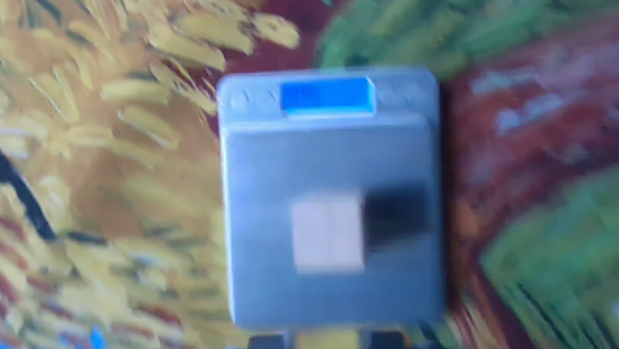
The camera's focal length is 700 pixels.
Q: Tell me the distance from the viewpoint to pixel (551,75).
A: 12.8 inches
Q: Could you estimate how far pixel (204,181) is from the camera?
A: 14.0 inches
Q: 30 inches — is pixel (150,116) closer than that to the camera? Reply YES or NO.
A: YES
Q: What distance is there between pixel (272,222) and pixel (150,116)?
A: 3.3 inches
